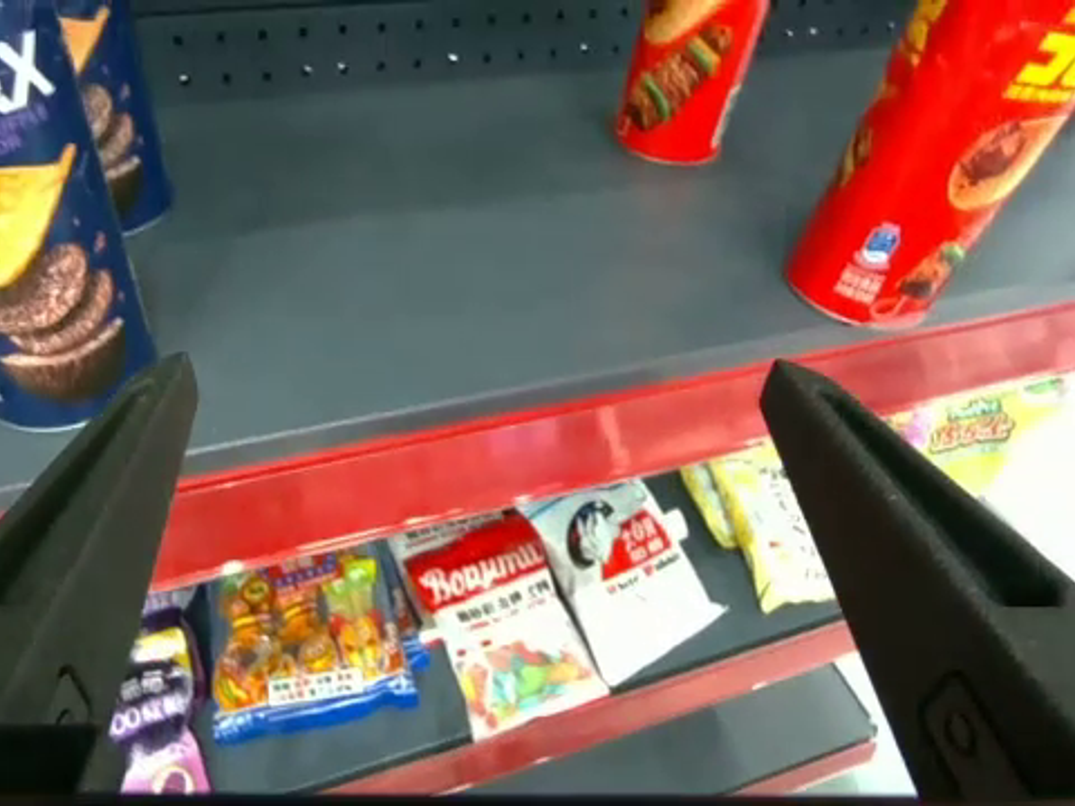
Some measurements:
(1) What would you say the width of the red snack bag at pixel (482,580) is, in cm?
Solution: 10.8 cm
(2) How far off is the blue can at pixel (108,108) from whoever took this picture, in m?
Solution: 0.304 m
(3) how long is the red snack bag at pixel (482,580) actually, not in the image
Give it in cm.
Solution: 16.5 cm
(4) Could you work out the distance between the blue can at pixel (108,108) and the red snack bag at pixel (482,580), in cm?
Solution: 47.3 cm
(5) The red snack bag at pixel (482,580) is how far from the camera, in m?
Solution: 0.644 m
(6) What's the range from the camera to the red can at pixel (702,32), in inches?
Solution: 15.0 in
